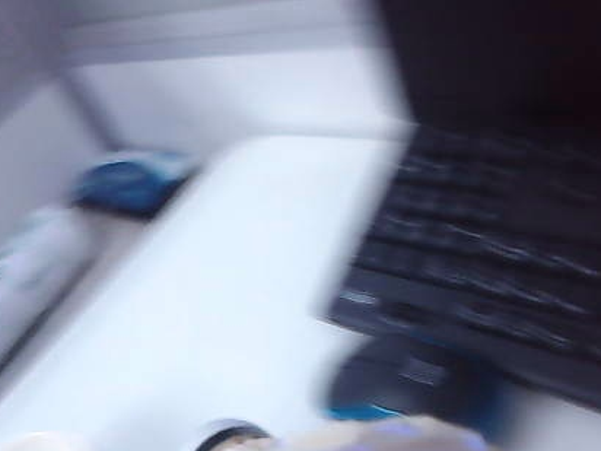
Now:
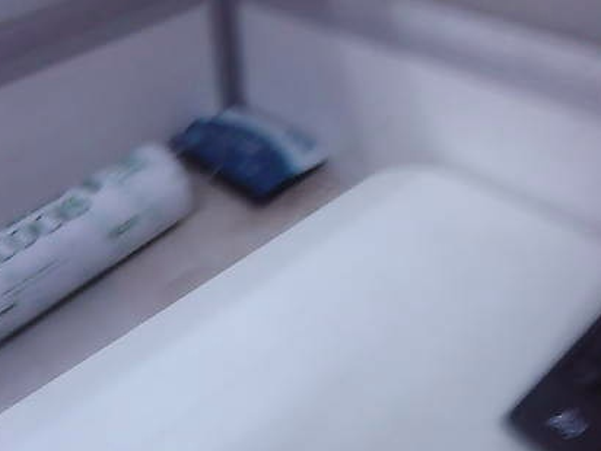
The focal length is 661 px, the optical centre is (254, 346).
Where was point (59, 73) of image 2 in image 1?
out of view
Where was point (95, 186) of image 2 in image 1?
[7, 252]
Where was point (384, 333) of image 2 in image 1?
[233, 280]
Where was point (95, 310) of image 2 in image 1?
[40, 349]
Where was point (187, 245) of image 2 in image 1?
[103, 273]
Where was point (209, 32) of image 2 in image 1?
[70, 97]
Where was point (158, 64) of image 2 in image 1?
[36, 139]
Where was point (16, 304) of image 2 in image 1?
out of view
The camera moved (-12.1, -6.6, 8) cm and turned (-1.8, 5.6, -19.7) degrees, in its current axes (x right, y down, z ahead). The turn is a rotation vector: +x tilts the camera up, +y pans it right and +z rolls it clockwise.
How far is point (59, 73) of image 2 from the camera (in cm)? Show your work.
Match in image 1: out of view, so can't triangulate
Depth: about 54.5 cm
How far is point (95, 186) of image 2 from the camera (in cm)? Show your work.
Match in image 1: (7, 252)
Lens distortion: small
With the camera's turn undone = (7, 252) rotated by (1.8, -5.6, 19.7) degrees = (-18, 134)
Disparity in x = -18 - 95 = -113 px
Pixels from centre = -18 - 254 = -272 px
Depth = (focal length * move right - pixels from centre * move ahead) / disparity = (661 * (-12.1) - (-272) * 8) / (-113) = (-7998.1 - (-2176)) / (-113) = -5822.1 / (-113) = 51.5 cm
